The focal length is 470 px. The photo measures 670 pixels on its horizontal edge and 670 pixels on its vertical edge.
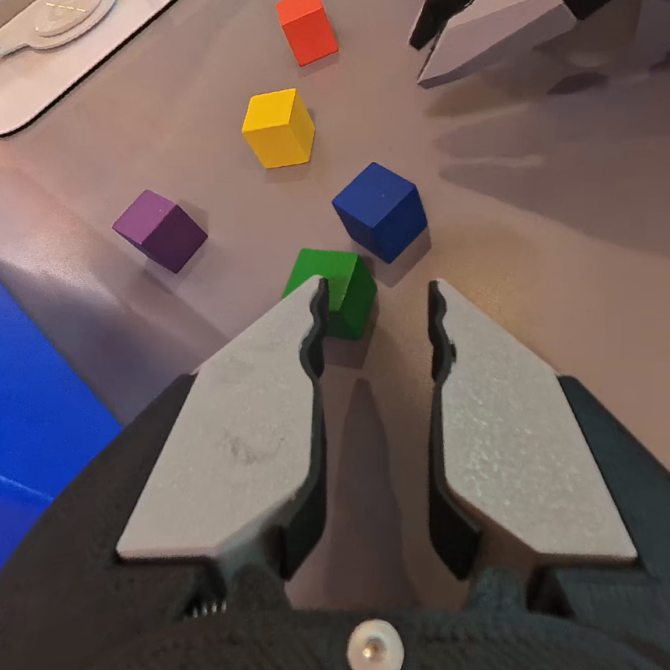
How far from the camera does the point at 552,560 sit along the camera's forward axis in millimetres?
61

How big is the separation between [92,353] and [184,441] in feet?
0.58

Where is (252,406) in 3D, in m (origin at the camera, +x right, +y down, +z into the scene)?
(-0.015, 0.013, 0.089)

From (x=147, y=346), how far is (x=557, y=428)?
7.54 inches

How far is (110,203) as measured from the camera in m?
0.28

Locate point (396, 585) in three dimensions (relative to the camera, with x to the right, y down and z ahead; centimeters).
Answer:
(2.0, 7.7, 14.5)

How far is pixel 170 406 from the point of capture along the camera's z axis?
3.55 inches

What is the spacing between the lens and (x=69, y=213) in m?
0.29

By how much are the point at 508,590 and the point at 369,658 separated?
0.02 m

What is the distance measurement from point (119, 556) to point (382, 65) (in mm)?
265

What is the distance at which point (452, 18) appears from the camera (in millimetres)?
162

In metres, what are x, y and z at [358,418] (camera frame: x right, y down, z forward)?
(0.010, 0.031, 0.173)

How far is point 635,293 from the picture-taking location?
0.507ft

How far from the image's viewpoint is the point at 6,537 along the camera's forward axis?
0.670 ft

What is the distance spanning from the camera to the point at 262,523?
0.225 ft

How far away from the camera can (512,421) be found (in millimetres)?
81
